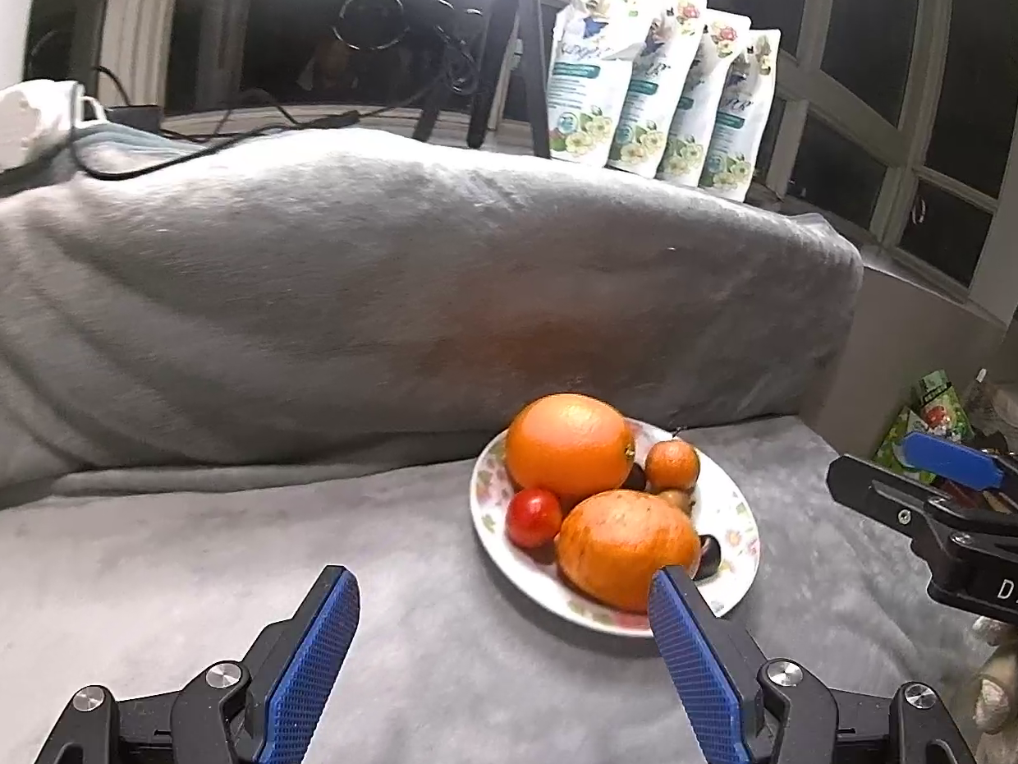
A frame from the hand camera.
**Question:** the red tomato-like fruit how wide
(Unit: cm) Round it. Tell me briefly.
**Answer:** 3 centimeters wide.

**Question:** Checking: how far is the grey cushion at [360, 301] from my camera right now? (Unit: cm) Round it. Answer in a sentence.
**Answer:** The depth is 24 centimeters.

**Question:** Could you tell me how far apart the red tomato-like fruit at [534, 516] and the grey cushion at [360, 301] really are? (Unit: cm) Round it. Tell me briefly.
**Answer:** About 14 centimeters, straight-line.

